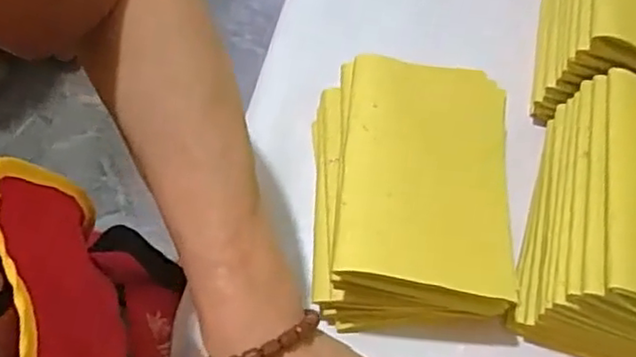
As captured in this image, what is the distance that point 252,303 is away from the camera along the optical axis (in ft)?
0.989

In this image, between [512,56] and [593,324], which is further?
[512,56]

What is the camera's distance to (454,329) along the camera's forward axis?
0.442 m

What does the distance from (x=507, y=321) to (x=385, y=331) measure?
82 mm

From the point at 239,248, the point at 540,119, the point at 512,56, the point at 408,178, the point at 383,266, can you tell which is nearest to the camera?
the point at 239,248

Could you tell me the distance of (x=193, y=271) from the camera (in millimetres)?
296

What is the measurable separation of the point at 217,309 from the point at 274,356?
0.110ft

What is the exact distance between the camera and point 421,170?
410 mm

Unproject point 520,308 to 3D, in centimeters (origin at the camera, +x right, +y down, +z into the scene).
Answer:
(13.2, 8.5, 42.5)

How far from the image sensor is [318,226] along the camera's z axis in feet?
1.446

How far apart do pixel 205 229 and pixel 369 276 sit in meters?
0.116

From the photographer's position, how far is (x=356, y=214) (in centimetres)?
38.9

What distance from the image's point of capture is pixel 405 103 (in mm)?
432

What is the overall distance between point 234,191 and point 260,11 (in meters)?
1.475

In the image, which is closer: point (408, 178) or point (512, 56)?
point (408, 178)

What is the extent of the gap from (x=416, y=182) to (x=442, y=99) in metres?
0.068

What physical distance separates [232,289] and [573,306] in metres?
0.207

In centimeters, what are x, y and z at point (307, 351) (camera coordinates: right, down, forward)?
(-0.5, 8.2, 30.8)

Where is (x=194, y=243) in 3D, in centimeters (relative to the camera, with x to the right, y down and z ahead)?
(-5.6, 3.0, 29.6)

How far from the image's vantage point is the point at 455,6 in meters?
0.619

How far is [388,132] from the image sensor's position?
1.376 feet

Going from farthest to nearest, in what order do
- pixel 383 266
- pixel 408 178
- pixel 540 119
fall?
pixel 540 119, pixel 408 178, pixel 383 266

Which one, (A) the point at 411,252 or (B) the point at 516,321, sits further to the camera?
(B) the point at 516,321
